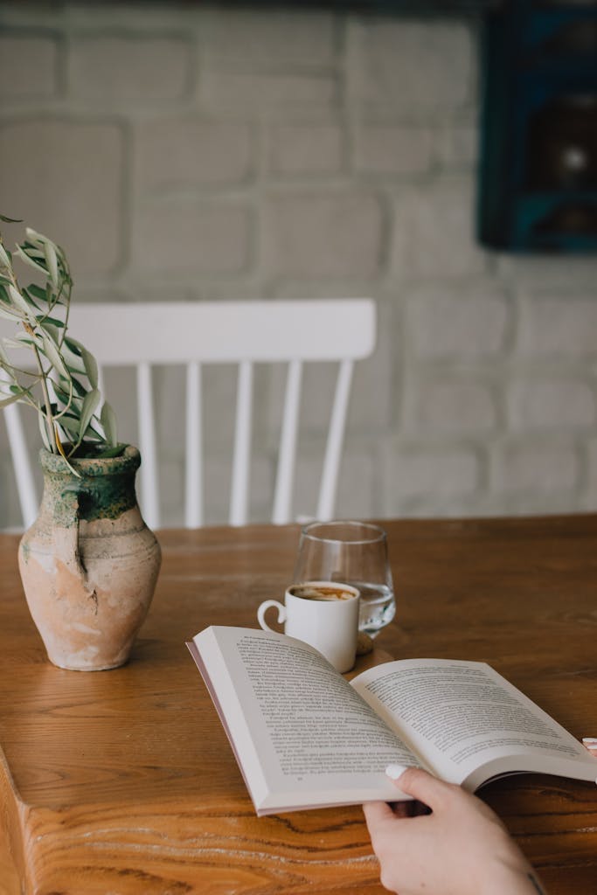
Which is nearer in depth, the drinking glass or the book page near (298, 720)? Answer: The book page.
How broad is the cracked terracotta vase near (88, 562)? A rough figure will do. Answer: About 11 centimeters.
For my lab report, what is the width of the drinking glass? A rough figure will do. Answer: About 9 centimeters.
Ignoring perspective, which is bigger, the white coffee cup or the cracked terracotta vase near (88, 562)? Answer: The cracked terracotta vase.
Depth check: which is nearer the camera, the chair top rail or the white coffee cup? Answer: The white coffee cup.
